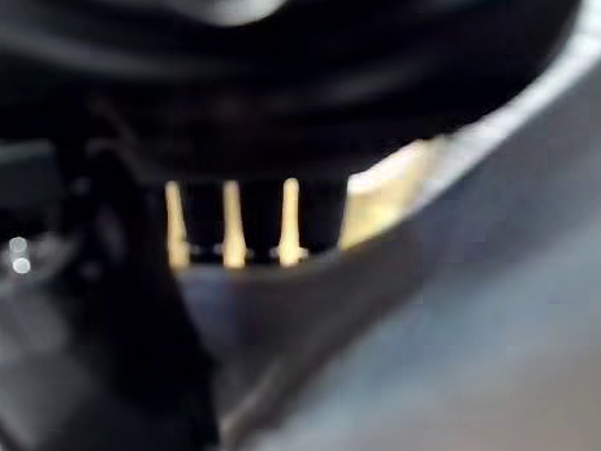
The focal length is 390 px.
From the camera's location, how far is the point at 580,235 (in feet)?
0.29

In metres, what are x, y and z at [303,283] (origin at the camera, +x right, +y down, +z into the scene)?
(0.001, 0.015, 0.099)

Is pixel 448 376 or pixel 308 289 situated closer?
pixel 448 376

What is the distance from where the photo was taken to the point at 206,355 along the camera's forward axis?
83mm

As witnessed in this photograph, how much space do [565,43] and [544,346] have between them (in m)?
0.05

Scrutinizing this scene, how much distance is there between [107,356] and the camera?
5.9cm

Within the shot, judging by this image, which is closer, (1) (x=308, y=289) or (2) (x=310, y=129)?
(2) (x=310, y=129)

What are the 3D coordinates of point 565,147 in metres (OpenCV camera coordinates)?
(0.063, -0.018, 0.103)

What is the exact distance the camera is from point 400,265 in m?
0.10

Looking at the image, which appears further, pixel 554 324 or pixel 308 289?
pixel 308 289

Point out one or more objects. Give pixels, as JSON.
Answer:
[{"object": "slipper", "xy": [491, 360]}]

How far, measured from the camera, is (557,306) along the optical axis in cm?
7.9

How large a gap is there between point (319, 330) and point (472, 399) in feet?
0.11

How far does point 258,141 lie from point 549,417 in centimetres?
6.5

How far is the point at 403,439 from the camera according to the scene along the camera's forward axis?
0.07m

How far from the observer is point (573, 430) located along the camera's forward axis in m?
0.07

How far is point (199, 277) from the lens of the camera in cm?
10.7

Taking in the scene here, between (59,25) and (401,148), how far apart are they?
0.173 feet
